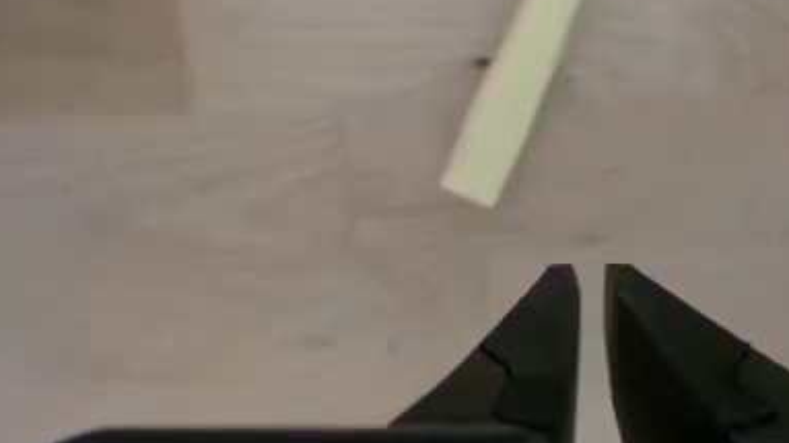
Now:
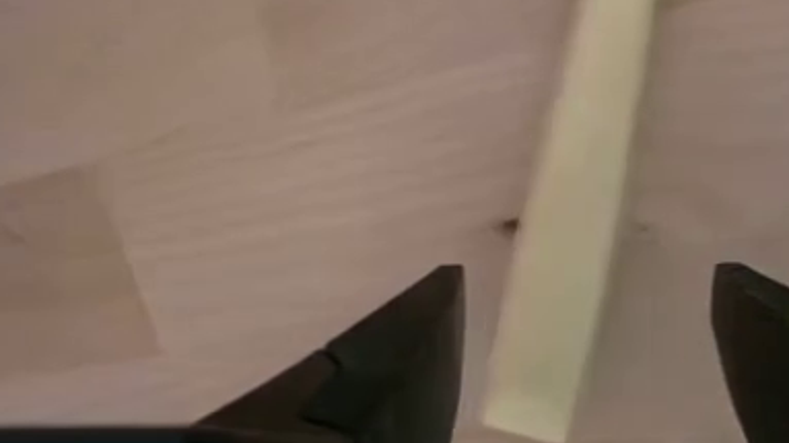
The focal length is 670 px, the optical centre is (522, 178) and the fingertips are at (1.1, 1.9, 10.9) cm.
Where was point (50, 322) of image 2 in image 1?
[101, 74]
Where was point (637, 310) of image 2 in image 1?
[553, 135]
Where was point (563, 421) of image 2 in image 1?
[495, 190]
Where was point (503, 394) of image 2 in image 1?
[457, 171]
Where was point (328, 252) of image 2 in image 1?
[343, 58]
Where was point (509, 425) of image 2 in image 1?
[458, 189]
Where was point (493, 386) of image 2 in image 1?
[451, 164]
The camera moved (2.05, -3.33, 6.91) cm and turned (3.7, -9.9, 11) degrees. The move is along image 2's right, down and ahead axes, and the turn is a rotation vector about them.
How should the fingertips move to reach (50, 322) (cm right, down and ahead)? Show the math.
In image 1: (101, 74)
Lens distortion: small
Corrected for the turn = (101, 74) rotated by (-3.7, 9.9, -11) degrees = (242, 189)
Disparity in x = 242 - 50 = 192 px
Pixels from centre = 242 - 522 = -280 px
Depth = (focal length * move right - pixels from centre * move ahead) / disparity = (670 * 2.05 - (-280) * 6.91) / 192 = (1373.5 - (-1934.8)) / 192 = 3308.3 / 192 = 17.2 cm
Right of the camera ~ -12.3 cm
Down from the camera ~ 3.7 cm
Offset = (right, down, depth) - fingertips = (-12.3, 3.7, 17.2) - (1.1, 1.9, 10.9) = (-13.4, 1.8, 6.3) cm
Would the fingertips close on that exact spot? no
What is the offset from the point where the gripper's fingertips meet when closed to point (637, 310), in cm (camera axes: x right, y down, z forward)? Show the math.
In image 1: (553, 135)
Lens distortion: small
Corrected for the turn = (553, 135) rotated by (-3.7, 9.9, -11) degrees = (665, 161)
Disparity in y = 161 - 310 = -149 px
Pixels from centre = 161 - 178 = -17 px
Depth = (focal length * move down - pixels from centre * move ahead) / disparity = (670 * (-3.33) - (-17) * 6.91) / (-149) = (-2231.1 - (-117.47)) / (-149) = -2113.63 / (-149) = 14.2 cm
Right of the camera = (x - centre x) * depth / focal length = (637 - 522) * 14.2 / 670 = 2.4 cm
Down from the camera = (y - centre y) * depth / focal length = (310 - 178) * 14.2 / 670 = 2.8 cm
Offset = (right, down, depth) - fingertips = (2.4, 2.8, 14.2) - (1.1, 1.9, 10.9) = (1.3, 0.9, 3.3) cm
Would the fingertips close on that exact spot? no
